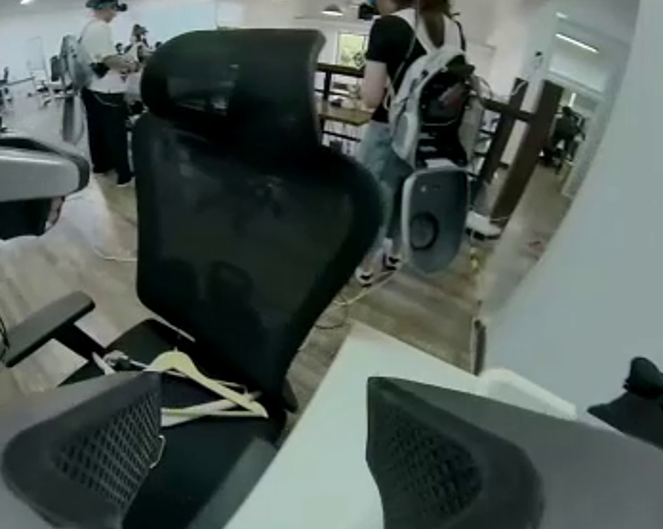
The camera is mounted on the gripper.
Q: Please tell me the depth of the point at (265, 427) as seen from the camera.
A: 57.7 centimeters
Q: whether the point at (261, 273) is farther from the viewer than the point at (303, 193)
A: yes
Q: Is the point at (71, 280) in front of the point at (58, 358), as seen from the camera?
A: no
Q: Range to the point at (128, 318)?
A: 115.3 centimeters
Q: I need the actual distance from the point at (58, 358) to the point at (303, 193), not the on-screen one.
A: 130.7 centimeters
